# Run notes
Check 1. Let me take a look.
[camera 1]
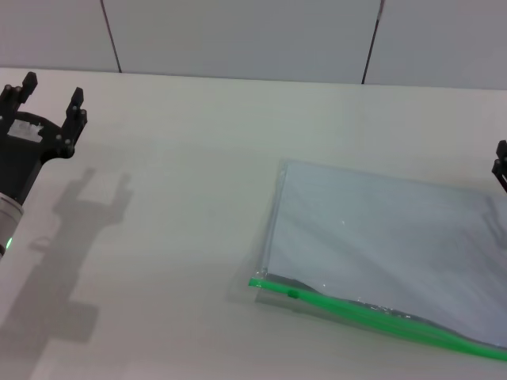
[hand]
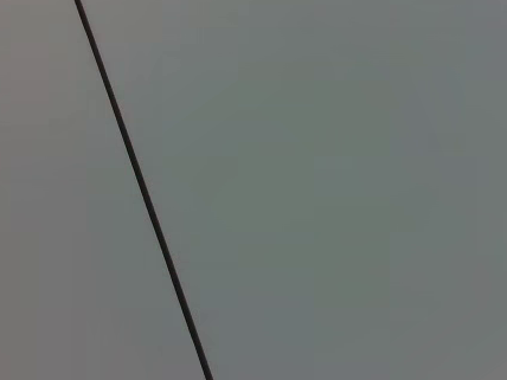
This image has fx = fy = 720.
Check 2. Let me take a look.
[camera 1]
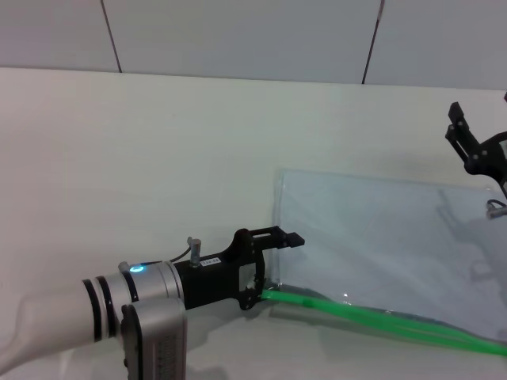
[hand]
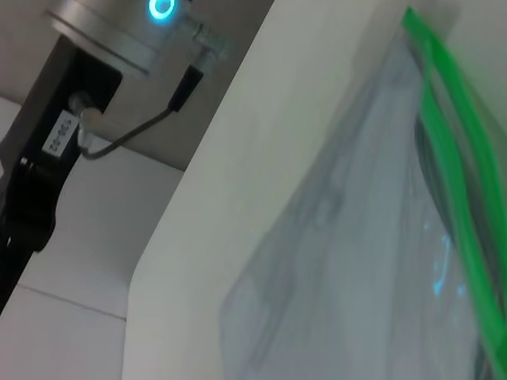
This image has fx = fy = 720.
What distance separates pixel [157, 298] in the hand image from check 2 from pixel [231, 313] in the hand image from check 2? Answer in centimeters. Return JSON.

{"estimate_cm": 25.9}

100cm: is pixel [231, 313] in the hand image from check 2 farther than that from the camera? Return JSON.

{"estimate": false}

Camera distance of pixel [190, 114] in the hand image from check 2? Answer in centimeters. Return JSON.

{"estimate_cm": 119.7}

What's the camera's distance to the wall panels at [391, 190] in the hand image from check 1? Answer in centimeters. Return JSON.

{"estimate_cm": 38.2}

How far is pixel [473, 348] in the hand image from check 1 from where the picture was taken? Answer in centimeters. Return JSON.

{"estimate_cm": 36.7}

